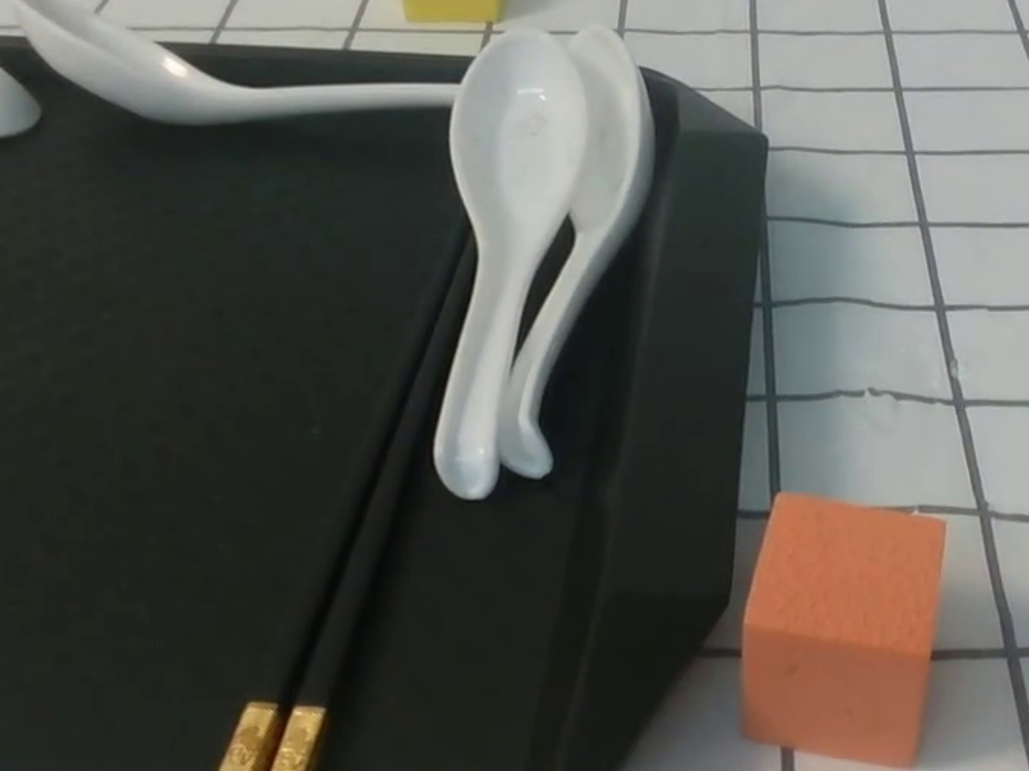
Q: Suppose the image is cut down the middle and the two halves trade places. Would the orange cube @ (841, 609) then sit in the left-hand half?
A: yes
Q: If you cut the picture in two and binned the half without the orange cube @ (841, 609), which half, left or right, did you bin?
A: left
